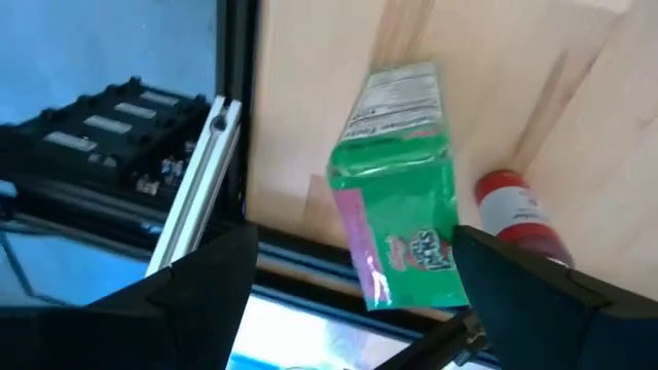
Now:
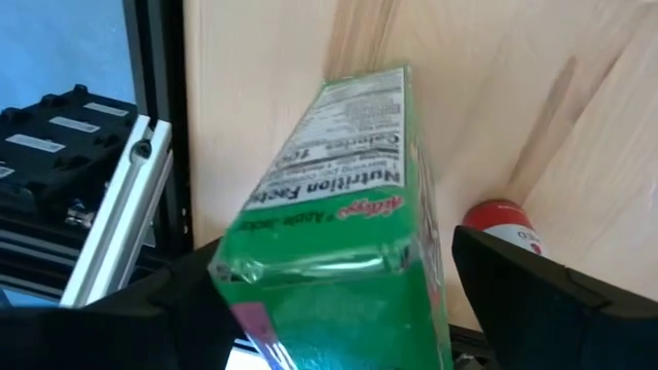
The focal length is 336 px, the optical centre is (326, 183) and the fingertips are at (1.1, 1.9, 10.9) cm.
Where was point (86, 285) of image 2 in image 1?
[173, 240]
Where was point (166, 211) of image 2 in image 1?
[227, 179]
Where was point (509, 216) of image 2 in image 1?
[512, 181]
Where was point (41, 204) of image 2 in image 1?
[121, 172]
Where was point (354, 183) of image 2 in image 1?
[410, 123]
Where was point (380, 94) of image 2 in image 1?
[418, 77]
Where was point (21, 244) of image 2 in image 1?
[107, 204]
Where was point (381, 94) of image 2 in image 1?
[419, 77]
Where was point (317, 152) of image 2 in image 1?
[382, 110]
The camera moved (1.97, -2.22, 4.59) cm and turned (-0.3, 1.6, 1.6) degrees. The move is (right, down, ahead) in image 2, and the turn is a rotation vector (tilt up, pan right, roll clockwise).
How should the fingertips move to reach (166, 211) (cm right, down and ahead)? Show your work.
Same point in image 1: (227, 179)
Lens distortion: small
With the camera's turn undone = (227, 179) rotated by (0.3, -1.6, -1.6) degrees = (217, 180)
Parallax in x = 217 - 166 = 51 px
Pixels from centre = 217 - 326 = -109 px
Depth = (focal length · move right - pixels from centre · move ahead) / parallax = (336 · 1.97 - (-109) · 4.59) / 51 = (661.92 - (-500.31)) / 51 = 1162.23 / 51 = 22.8 cm
Right of the camera ≈ -11.0 cm
Down from the camera ≈ 1.9 cm
From the fingertips = (right, down, depth) - fingertips = (-11.0, 1.9, 22.8) - (1.1, 1.9, 10.9) = (-12.1, 0.0, 11.9) cm
Is that point where the fingertips would close? no
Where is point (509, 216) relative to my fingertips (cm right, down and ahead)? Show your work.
Same point in image 1: (512, 181)
Lens distortion: small
With the camera's turn undone = (512, 181) rotated by (0.3, -1.6, -1.6) degrees = (500, 174)
Parallax in y = 174 - 216 = -42 px
Pixels from centre = 174 - 183 = -9 px
Depth = (focal length · move down - pixels from centre · move ahead) / parallax = (336 · (-2.22) - (-9) · 4.59) / (-42) = (-745.92 - (-41.31)) / (-42) = -704.61 / (-42) = 16.8 cm
Right of the camera = (x - centre x) · depth / focal length = (509 - 326) · 16.8 / 336 = 9.2 cm
Down from the camera = (y - centre y) · depth / focal length = (216 - 183) · 16.8 / 336 = 1.6 cm
From the fingertips = (right, down, depth) - fingertips = (9.2, 1.6, 16.8) - (1.1, 1.9, 10.9) = (8.1, -0.3, 5.9) cm
Is that point where the fingertips would close? no
